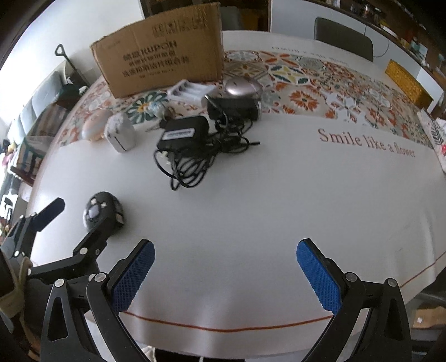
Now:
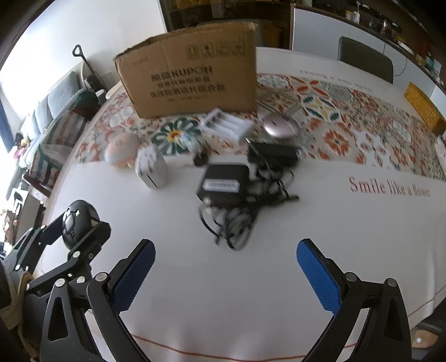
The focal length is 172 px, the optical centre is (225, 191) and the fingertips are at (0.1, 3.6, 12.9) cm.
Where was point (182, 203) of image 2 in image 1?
[146, 160]
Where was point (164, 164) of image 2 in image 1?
[133, 130]
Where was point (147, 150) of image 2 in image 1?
[116, 116]
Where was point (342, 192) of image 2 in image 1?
[310, 142]
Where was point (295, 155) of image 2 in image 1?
[255, 106]
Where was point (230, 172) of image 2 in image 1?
[188, 123]
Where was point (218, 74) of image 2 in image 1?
[182, 47]
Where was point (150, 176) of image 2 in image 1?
[118, 138]
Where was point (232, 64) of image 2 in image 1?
[194, 36]
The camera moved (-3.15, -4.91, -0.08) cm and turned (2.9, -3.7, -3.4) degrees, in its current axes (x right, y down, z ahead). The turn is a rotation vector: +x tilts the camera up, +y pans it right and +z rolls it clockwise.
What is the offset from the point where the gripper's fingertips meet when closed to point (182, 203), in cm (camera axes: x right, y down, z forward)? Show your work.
In image 1: (146, 160)
Lens distortion: too large to triangulate
Depth ≈ 20.9 cm
Right of the camera ≈ -5.4 cm
Down from the camera ≈ 1.5 cm
From the fingertips = (right, down, depth) - fingertips = (-5.4, 1.5, 20.9) - (0.1, 3.6, 12.9) = (-5.5, -2.1, 8.0) cm
Is that point where the fingertips would close? no
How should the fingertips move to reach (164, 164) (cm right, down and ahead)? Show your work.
In image 1: (133, 130)
Lens distortion: too large to triangulate
Depth ≈ 21.6 cm
Right of the camera ≈ -8.0 cm
Down from the camera ≈ -3.6 cm
From the fingertips = (right, down, depth) - fingertips = (-8.0, -3.6, 21.6) - (0.1, 3.6, 12.9) = (-8.1, -7.2, 8.7) cm
Is that point where the fingertips would close? no
